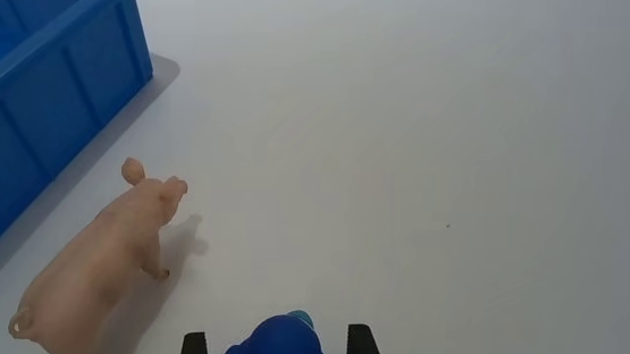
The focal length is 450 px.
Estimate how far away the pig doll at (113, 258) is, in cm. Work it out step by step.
True span ~ 8.4 cm
Opposite edges: (49, 353), (167, 179)
Apparent span = sqrt((167 - 49)**2 + (353 - 179)**2) = 210 px
Distance = focal length * true span / apparent span = 450 * 8.4 / 210 = 18.0 cm
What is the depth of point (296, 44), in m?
0.325
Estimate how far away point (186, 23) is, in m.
0.346
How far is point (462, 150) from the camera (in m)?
0.259
